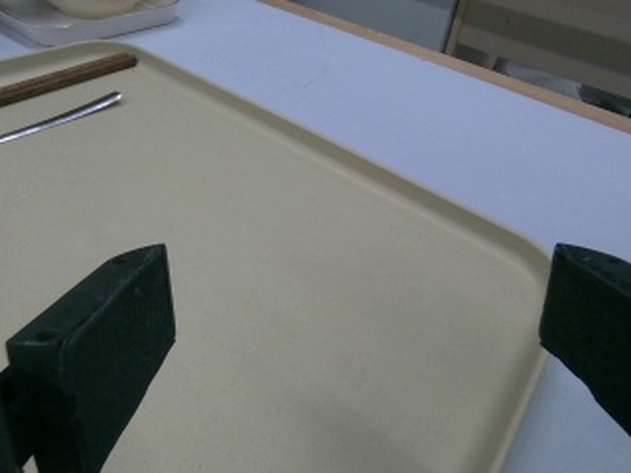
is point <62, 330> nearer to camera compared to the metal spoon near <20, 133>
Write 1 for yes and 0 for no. 1
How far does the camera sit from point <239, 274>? 19.3 cm
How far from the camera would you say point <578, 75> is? 122.3 cm
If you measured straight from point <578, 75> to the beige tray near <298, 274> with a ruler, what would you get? 137.3 cm
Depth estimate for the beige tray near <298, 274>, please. 19.6 cm
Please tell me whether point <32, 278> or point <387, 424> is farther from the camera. point <32, 278>
